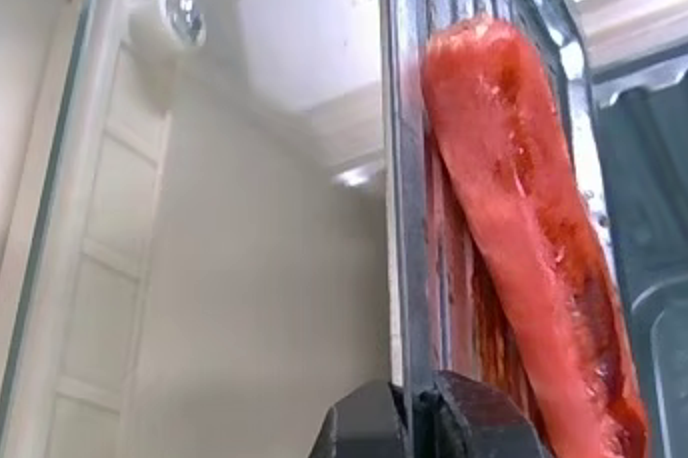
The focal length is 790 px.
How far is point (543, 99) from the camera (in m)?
0.117
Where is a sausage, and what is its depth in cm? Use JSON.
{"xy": [489, 99], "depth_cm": 11.0}
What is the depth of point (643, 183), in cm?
32.5
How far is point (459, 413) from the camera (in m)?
0.081
